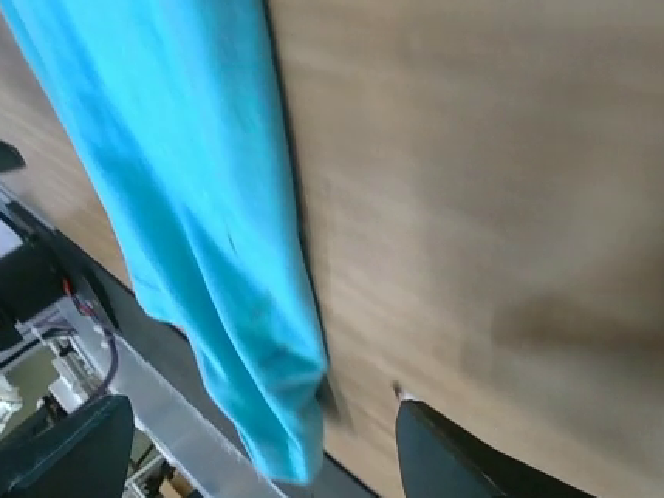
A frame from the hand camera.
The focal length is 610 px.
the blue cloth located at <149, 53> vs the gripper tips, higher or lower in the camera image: higher
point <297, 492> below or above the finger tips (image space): below
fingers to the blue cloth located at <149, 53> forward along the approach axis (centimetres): 9
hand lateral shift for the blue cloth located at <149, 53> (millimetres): 33 to the left
